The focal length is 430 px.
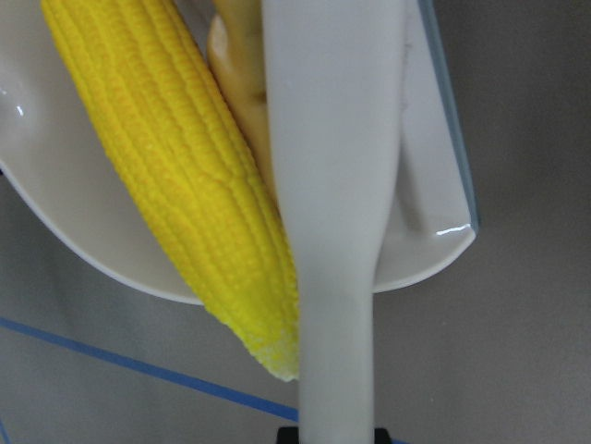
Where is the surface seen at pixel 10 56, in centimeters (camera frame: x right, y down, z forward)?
(-12.6, -7.2, 18.7)

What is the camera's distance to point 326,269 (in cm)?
11.6

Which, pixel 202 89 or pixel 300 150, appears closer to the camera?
pixel 300 150

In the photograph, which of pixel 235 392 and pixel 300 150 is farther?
pixel 235 392

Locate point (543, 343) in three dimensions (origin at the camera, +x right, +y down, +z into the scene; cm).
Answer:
(10.5, 5.3, 18.2)

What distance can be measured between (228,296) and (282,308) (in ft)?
0.058

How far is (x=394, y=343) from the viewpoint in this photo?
8.42 inches

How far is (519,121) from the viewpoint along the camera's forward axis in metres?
0.157

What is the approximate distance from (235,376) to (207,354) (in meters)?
0.023

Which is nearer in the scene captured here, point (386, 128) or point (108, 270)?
point (386, 128)

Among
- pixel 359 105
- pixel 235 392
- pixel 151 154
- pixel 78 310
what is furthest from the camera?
pixel 78 310

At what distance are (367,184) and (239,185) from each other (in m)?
0.043

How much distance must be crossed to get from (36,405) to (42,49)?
1.200 ft

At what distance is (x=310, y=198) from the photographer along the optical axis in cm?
11.3

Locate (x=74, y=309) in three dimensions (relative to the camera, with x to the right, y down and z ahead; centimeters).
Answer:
(-17.1, 6.8, 32.8)

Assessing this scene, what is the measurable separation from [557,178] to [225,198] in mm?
122

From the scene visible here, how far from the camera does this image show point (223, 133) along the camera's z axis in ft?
0.446

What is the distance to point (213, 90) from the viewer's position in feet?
0.451

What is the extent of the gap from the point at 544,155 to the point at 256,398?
8.40 inches

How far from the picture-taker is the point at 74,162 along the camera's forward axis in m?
0.193

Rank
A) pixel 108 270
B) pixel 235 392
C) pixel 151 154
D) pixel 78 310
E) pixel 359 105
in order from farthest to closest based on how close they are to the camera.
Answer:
pixel 78 310, pixel 235 392, pixel 108 270, pixel 151 154, pixel 359 105

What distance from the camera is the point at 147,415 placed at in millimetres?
332

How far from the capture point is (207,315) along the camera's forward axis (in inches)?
10.49
